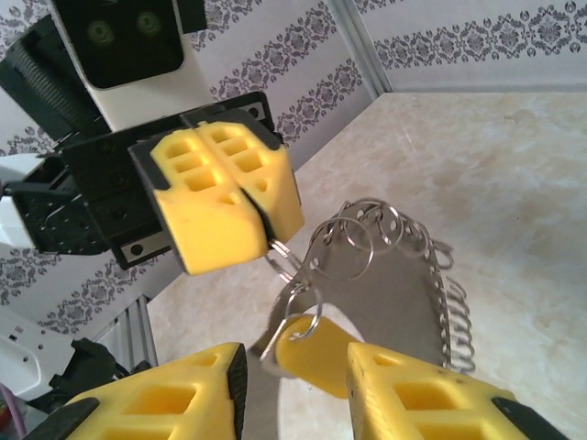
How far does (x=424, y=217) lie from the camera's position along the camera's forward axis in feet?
1.580

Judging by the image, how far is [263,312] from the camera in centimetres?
52.4

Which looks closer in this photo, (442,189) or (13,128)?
(442,189)

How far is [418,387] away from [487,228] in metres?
0.398

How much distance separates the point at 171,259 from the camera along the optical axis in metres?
0.780

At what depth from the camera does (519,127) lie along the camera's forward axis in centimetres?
50.3

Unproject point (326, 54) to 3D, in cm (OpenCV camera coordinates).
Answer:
(7.2, -37.8, 80.2)

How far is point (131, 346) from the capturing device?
65.5 centimetres

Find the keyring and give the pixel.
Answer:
(316, 354)

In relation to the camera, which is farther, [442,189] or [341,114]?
[341,114]

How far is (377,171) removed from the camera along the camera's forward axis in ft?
2.038

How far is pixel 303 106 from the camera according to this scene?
815mm

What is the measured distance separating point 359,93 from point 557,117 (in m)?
0.469

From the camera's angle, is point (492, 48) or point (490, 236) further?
point (492, 48)

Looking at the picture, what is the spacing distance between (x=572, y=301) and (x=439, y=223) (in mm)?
173

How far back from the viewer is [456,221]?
0.447m

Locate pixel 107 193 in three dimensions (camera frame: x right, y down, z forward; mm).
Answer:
(-82, -13, 158)

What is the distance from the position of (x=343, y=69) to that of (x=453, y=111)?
0.310 meters
